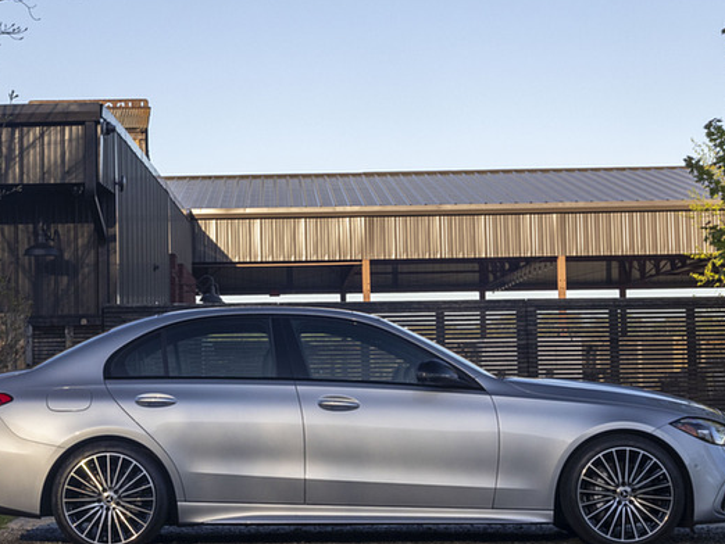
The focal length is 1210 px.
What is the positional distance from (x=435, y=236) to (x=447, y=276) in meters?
5.57

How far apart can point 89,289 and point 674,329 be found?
342 inches

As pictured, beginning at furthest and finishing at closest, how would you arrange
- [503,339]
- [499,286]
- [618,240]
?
[499,286] → [618,240] → [503,339]

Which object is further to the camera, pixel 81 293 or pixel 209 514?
pixel 81 293

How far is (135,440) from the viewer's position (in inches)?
306

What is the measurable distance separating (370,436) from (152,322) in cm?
167

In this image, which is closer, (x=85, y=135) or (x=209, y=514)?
(x=209, y=514)

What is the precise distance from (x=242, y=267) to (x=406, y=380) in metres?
24.4

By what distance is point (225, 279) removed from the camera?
3386cm

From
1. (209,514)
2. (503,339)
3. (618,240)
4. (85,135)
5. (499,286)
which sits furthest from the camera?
(499,286)

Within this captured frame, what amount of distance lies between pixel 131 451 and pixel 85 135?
9.79m

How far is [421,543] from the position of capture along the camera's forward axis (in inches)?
331

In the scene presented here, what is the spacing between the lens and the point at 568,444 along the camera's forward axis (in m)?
7.89

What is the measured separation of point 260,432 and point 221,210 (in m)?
23.5

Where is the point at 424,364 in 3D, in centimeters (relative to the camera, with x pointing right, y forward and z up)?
(40, 800, -61)

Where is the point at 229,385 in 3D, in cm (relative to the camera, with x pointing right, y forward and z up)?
(-88, 796, -75)

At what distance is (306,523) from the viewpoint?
7823mm

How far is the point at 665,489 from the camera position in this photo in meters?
7.96

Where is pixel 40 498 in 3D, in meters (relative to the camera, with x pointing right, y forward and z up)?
(-2.09, 7.75, -1.48)

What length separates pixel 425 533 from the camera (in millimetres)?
8963

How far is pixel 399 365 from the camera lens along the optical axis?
8089 millimetres

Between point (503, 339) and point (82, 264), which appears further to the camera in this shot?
point (82, 264)

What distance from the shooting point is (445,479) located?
25.6ft
